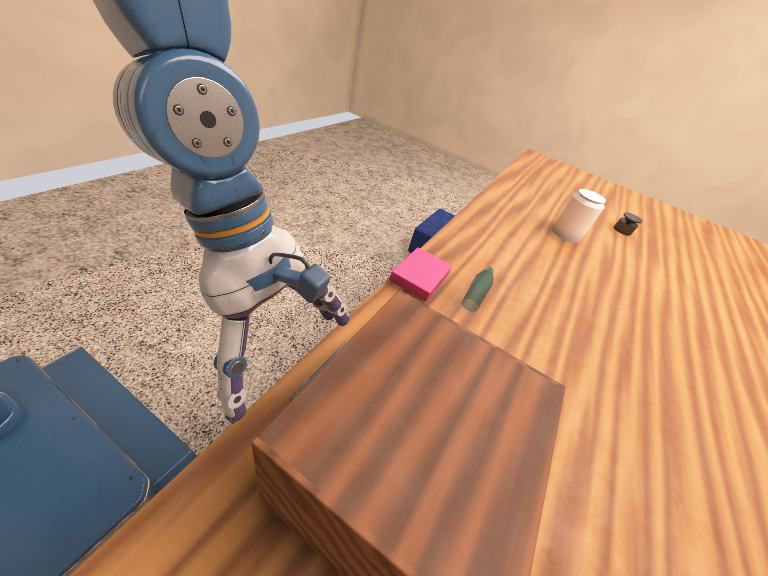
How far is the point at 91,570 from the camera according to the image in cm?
29.6

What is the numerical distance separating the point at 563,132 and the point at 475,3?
1.331 metres

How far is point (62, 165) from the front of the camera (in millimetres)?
1918

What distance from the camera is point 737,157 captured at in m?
2.430

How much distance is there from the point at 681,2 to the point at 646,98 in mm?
564

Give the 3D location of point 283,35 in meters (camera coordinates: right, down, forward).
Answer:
(-0.831, -2.088, 2.694)

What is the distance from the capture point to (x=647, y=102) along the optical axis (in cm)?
253.4

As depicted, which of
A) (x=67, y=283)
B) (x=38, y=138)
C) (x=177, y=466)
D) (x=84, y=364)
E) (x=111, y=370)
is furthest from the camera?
(x=38, y=138)

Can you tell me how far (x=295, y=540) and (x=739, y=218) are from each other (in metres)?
3.773

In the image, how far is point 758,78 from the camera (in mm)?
2198

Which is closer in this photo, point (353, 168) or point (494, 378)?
point (494, 378)

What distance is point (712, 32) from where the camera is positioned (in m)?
2.203

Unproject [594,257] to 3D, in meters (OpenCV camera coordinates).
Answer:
(0.609, -0.088, 0.943)

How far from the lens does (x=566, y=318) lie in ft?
2.328

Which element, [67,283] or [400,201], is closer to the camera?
[67,283]

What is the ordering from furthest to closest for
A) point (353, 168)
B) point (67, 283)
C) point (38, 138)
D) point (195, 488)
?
point (353, 168), point (38, 138), point (67, 283), point (195, 488)

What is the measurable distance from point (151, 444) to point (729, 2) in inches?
151.05

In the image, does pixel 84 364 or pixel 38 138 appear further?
pixel 38 138

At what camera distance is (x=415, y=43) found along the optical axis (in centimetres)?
316.7

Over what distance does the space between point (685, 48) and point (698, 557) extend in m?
3.267

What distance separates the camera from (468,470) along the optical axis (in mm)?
273

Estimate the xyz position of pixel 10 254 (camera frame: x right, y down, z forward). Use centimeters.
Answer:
(-161.9, -14.5, 141.2)

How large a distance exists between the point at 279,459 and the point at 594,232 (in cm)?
116.9
